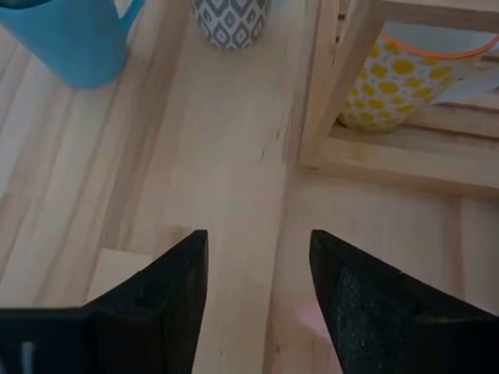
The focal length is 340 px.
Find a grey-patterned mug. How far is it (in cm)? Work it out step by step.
Pixel: (230, 19)
Edges: (199, 24), (264, 24)
Size in pixels = 264 − 199 = 65 px
Physical size ≈ 5.8 cm
Depth = focal length × physical size / size in pixels = 340 × 5.8 / 65 = 30.3 cm
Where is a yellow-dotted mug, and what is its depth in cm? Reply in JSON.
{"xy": [417, 72], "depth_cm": 18.8}
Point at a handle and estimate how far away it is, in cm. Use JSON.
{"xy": [482, 82], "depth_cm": 21.4}
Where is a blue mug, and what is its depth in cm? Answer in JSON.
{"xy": [73, 31], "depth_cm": 23.9}
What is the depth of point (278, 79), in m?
0.306
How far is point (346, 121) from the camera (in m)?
0.267
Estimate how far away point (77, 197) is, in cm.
27.6
